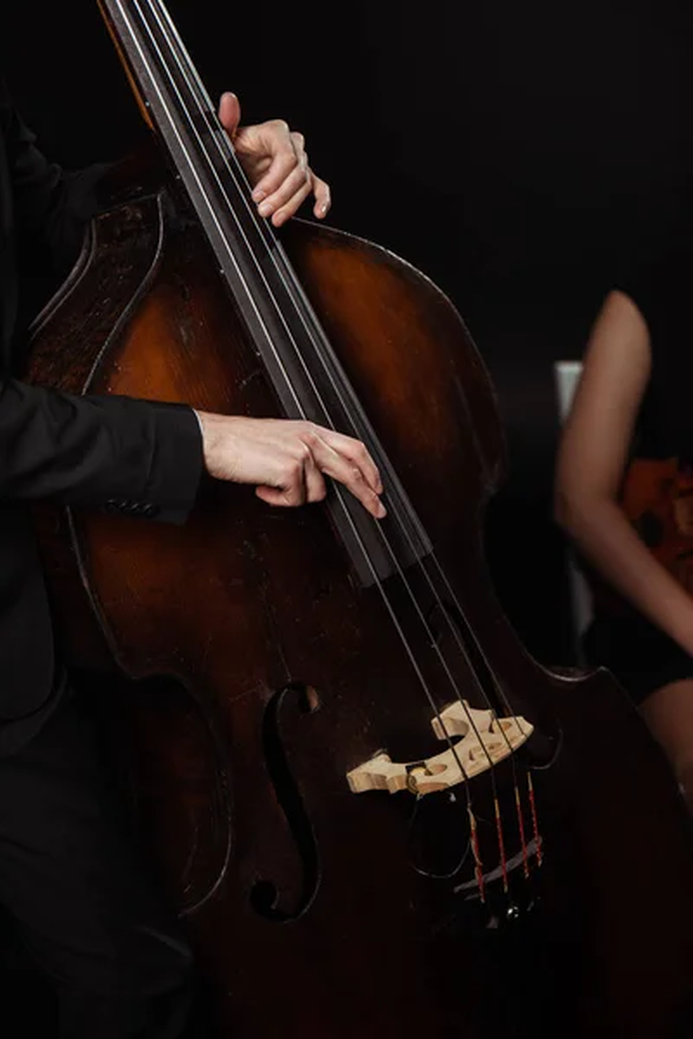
Q1. Between the f-hole at column 288, row 806 and the double bass bridge at column 453, row 761, how far is it?
[a] 0.27 meters
[b] 0.13 meters
[c] 0.03 meters
[d] 0.07 meters
A1. b

Q2. Is the f-hole less than 0.7 meters away from where the picture was taken?
[a] No
[b] Yes
A2. a

Q3. How far does the double bass bridge lie from the point of view of this shot?
[a] 7.05 meters
[b] 3.37 meters
[c] 1.62 meters
[d] 14.73 meters
A3. c

